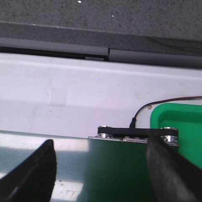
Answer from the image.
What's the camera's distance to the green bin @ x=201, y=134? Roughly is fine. 362 millimetres
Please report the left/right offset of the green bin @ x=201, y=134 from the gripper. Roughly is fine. right 173 millimetres
